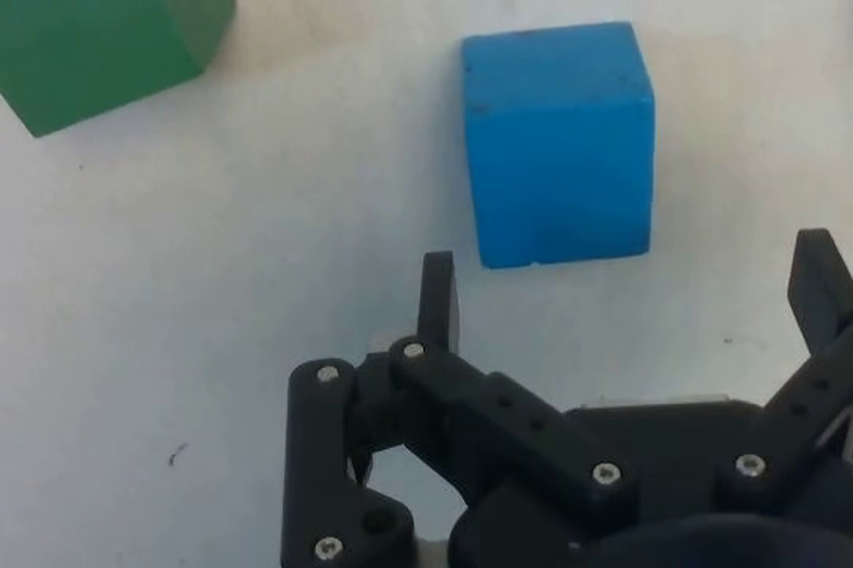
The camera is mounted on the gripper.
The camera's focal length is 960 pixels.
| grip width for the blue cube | 5.0 centimetres |
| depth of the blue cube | 25.2 centimetres |
